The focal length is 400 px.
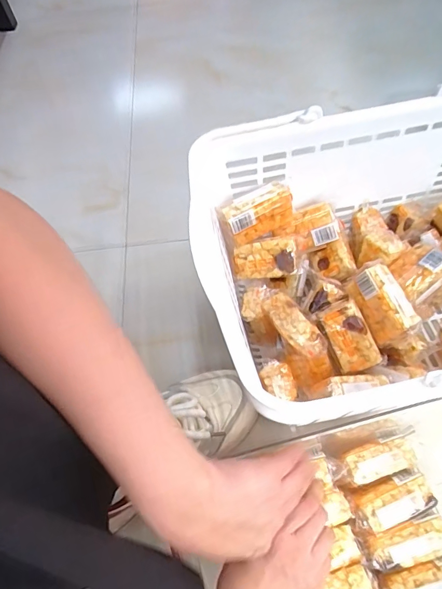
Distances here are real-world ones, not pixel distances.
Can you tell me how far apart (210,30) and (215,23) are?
24 mm

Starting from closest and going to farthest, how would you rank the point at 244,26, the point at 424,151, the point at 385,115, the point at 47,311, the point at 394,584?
the point at 47,311, the point at 394,584, the point at 385,115, the point at 424,151, the point at 244,26

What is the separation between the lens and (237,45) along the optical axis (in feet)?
2.965

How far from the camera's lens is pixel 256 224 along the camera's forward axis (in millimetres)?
466

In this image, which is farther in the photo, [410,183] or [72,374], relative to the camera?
[410,183]

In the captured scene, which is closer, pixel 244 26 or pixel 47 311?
pixel 47 311

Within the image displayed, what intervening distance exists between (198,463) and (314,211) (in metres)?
0.337

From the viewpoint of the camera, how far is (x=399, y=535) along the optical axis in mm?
386

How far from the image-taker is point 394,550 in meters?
0.379

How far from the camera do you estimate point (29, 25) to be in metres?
0.988

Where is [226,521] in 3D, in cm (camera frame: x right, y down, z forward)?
(0.4, 15.1, 26.5)

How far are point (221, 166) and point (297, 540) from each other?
0.374 m

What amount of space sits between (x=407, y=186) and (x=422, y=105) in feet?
0.367

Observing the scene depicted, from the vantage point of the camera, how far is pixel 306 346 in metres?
0.418

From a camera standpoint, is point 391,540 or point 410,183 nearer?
point 391,540

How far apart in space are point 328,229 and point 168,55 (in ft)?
2.144

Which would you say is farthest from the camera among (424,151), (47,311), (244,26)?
(244,26)

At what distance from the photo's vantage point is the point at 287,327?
0.419m

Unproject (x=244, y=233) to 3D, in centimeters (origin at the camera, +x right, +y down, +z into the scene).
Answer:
(2.7, -7.2, 46.9)

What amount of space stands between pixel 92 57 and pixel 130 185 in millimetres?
396

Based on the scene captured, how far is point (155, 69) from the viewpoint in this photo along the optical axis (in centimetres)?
87.6

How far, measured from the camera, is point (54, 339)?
0.708ft

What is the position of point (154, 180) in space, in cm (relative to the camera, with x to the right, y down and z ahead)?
(-12.4, -21.4, 74.7)
